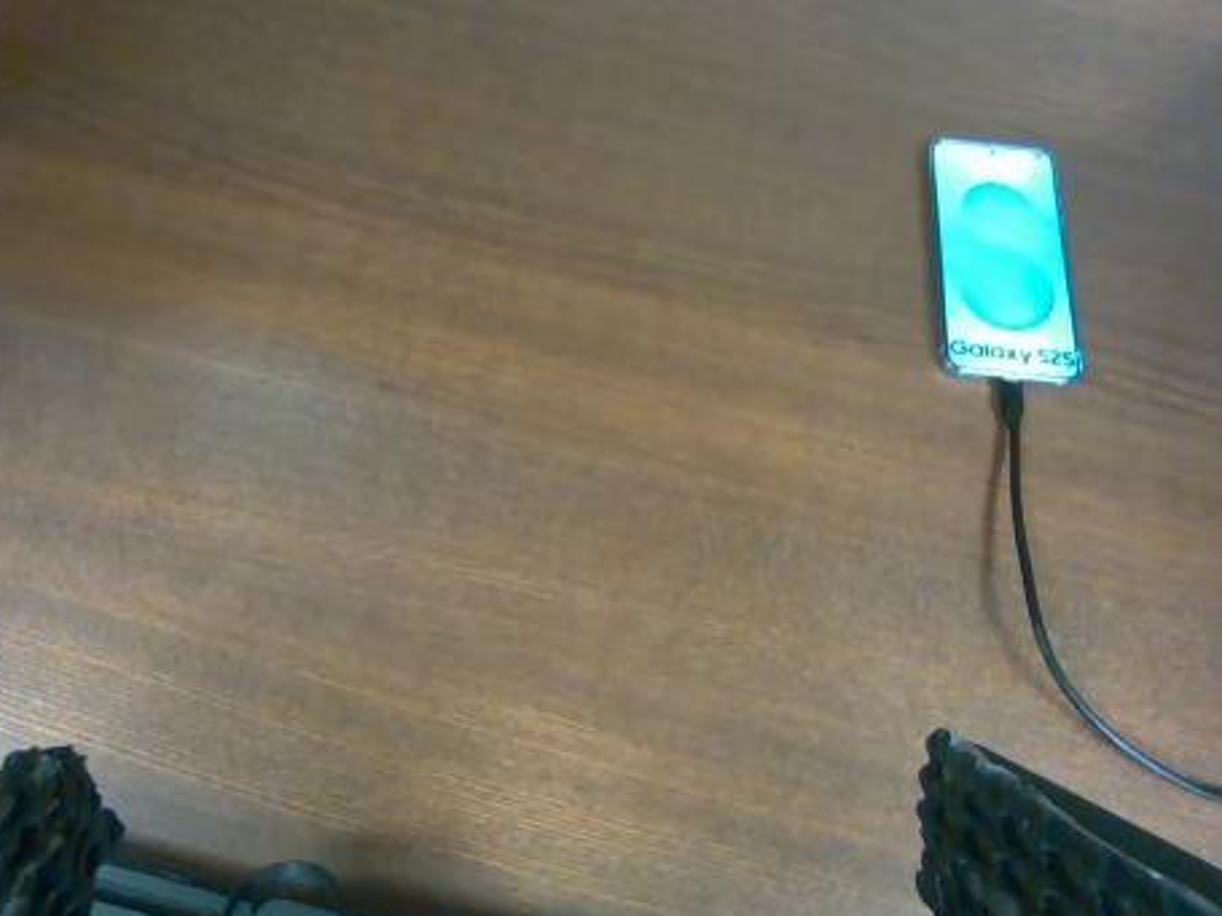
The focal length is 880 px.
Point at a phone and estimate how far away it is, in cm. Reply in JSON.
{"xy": [1011, 331], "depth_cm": 45.2}
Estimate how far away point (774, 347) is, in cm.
44.9
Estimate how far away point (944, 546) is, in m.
0.418
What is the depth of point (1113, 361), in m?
0.457
